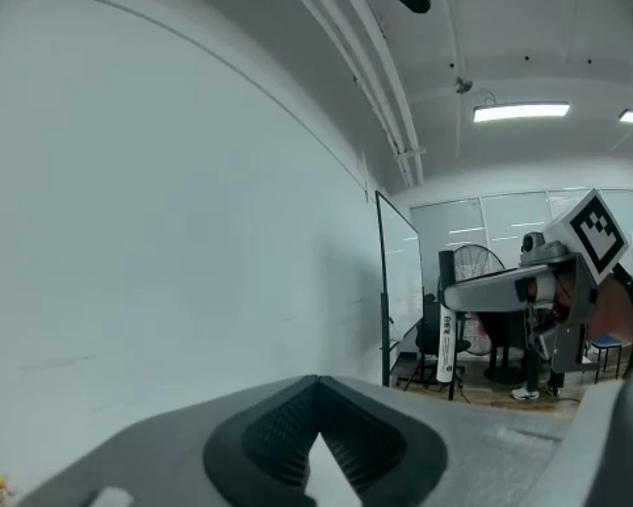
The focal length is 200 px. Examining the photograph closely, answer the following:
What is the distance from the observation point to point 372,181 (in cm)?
219.8

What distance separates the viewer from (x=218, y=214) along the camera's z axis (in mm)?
586

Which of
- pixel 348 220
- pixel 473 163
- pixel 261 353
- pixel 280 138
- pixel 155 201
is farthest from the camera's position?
pixel 473 163

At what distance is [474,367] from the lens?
1850 mm

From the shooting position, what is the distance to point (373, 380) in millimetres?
1521

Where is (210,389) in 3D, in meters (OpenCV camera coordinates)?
(-0.306, 0.384, 0.448)

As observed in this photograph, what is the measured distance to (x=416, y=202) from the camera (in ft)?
9.133

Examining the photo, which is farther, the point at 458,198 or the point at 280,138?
the point at 458,198

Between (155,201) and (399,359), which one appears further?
(399,359)

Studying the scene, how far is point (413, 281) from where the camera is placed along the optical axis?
59.01 inches

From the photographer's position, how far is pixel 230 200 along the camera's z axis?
2.072 feet

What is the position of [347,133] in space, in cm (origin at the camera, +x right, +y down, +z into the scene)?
(29.2, -115.2, 176.3)

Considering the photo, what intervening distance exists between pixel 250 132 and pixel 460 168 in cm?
303.0

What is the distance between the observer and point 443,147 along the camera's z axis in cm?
262.2

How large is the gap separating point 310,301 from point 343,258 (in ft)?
1.500

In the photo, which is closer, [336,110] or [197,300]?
[197,300]

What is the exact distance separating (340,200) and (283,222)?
0.666 metres

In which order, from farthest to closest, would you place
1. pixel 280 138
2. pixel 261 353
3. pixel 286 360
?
pixel 280 138 > pixel 286 360 > pixel 261 353

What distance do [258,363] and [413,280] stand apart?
1.344 metres

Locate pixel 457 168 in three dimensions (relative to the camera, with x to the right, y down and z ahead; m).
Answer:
(2.058, -1.292, 2.498)

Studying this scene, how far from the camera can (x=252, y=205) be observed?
710 mm

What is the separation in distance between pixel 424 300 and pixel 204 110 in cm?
235.0

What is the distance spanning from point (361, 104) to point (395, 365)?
3448 mm
